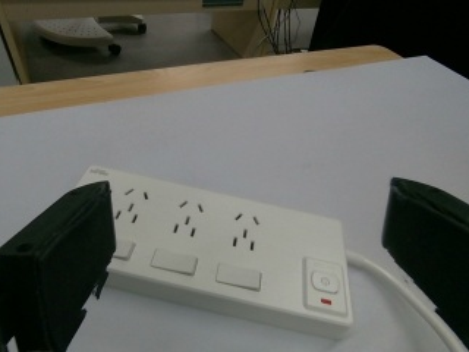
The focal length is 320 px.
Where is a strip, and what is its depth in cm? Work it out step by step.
Pixel: (220, 250)
Edges: (203, 307), (228, 196)
Size in pixels = √((228 - 203)² + (307 - 196)²) = 114 px
Actual size ≈ 8.7 cm
Distance from the camera = focal length · actual size / size in pixels = 320 · 8.7 / 114 = 24.4 cm
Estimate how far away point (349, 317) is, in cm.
20.2
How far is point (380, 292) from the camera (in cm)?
24.4
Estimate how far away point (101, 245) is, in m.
0.085
